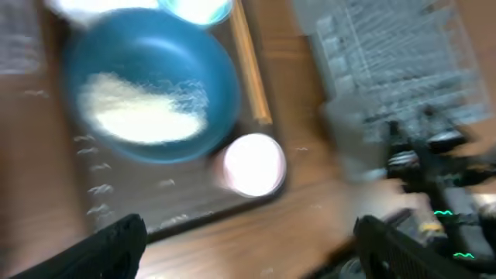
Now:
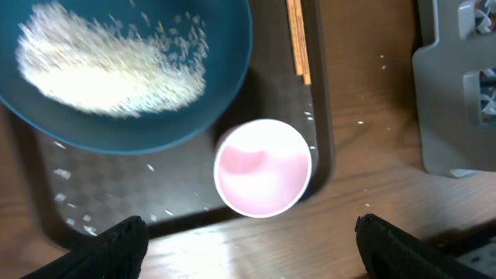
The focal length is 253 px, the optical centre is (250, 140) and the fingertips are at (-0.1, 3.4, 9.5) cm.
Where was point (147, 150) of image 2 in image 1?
[170, 161]
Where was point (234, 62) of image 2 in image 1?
[226, 108]
